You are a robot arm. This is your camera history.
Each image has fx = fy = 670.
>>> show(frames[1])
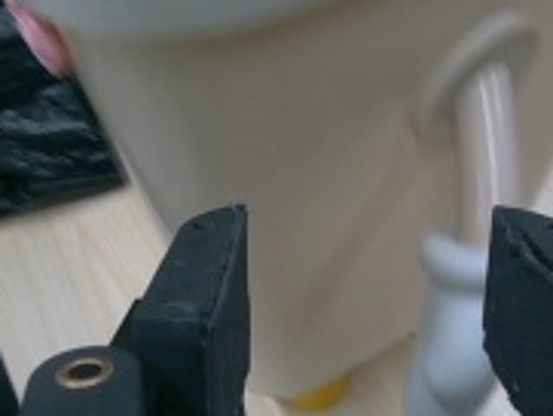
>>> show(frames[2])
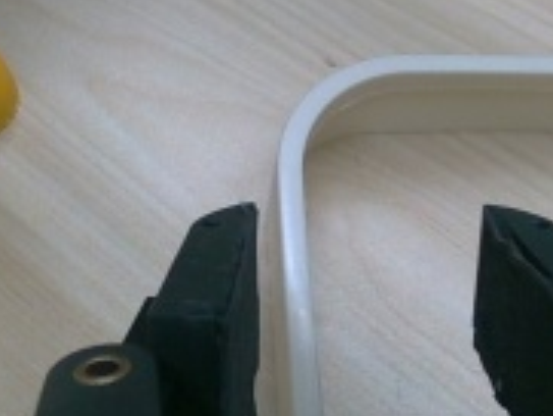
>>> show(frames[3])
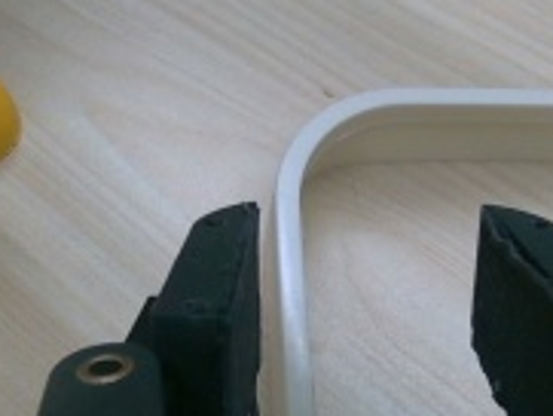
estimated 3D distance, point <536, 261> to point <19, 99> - 0.17 m.
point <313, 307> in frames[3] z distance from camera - 0.18 m.
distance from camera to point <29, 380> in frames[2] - 0.16 m.
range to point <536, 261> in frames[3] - 0.08 m.
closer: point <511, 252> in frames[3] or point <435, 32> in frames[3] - Point <511, 252> in frames[3].
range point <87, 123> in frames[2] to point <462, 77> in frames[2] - 0.11 m.
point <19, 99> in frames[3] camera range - 0.21 m.
